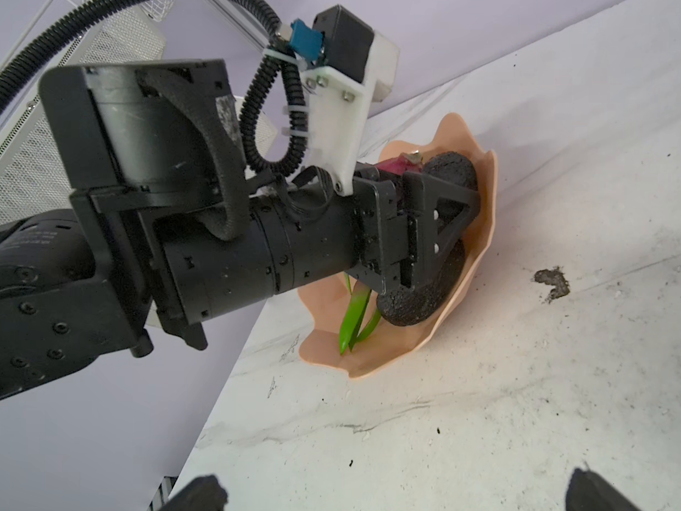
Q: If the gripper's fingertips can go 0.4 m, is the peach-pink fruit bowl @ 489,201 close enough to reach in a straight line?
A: Yes.
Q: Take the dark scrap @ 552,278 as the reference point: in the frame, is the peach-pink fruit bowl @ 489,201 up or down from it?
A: Up.
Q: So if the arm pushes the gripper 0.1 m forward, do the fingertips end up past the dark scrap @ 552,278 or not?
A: No.
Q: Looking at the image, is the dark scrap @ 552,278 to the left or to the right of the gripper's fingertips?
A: Right.
